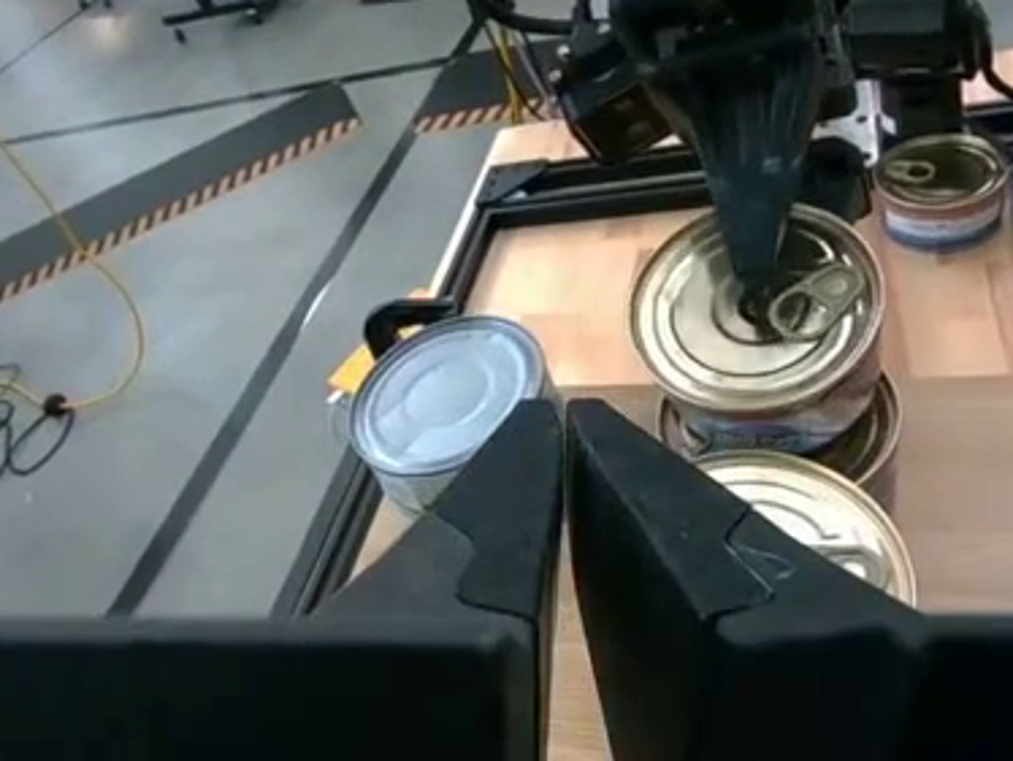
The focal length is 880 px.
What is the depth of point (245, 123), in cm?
348.9
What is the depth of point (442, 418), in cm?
35.4
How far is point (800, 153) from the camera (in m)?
0.280
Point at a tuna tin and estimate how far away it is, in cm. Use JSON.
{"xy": [773, 383], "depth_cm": 27.0}
